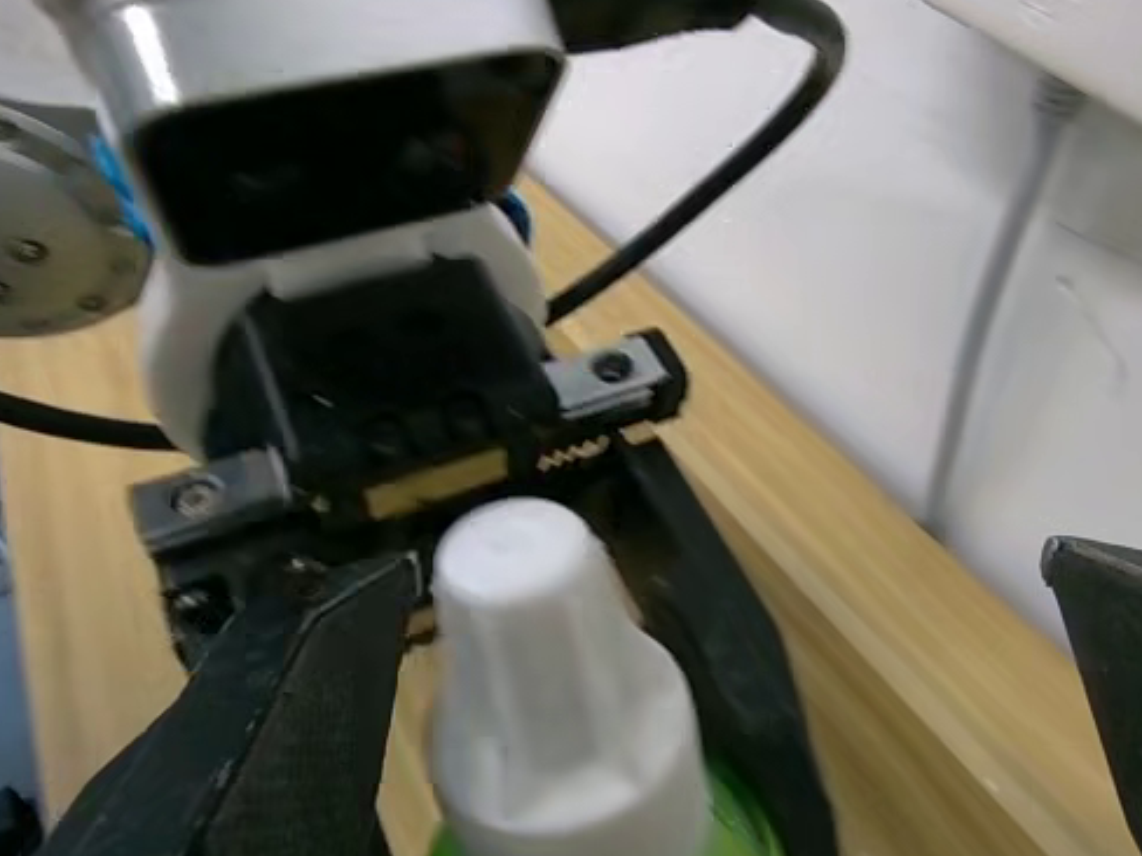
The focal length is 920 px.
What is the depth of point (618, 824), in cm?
8.5
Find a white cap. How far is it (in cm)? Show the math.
Position in the image: (567, 763)
Edges: (432, 738), (689, 696)
Apparent span = sqrt((689 - 432)^2 + (738 - 696)^2) = 260 px
True span ≈ 2.5 cm
Distance from the camera = focal length * true span / apparent span = 920 * 2.5 / 260 = 8.8 cm
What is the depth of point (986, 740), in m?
0.263
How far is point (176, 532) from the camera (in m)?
0.115
